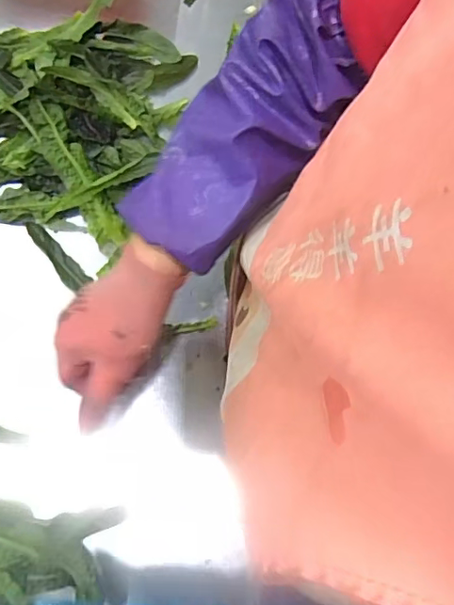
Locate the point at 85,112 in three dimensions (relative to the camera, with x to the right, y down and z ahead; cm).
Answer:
(-15.3, -20.7, 54.9)

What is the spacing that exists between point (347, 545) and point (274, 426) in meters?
0.07

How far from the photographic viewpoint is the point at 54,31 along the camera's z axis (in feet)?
1.96

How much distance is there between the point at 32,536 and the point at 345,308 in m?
0.37

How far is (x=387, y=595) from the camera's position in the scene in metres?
0.21

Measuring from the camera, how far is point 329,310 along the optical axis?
0.24 meters

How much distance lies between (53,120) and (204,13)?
0.876 feet

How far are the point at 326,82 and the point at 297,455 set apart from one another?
225 millimetres

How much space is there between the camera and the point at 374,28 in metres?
0.31

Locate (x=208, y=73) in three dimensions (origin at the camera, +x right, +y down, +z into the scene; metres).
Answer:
(-0.024, -0.288, 0.642)

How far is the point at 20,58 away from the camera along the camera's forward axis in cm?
59.6

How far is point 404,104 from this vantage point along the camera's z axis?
217 mm

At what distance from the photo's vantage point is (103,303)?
1.289 feet

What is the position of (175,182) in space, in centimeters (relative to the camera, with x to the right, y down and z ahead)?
(-3.7, -8.7, 37.0)

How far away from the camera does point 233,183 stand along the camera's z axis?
0.36m

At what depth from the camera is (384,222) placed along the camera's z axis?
0.658 ft
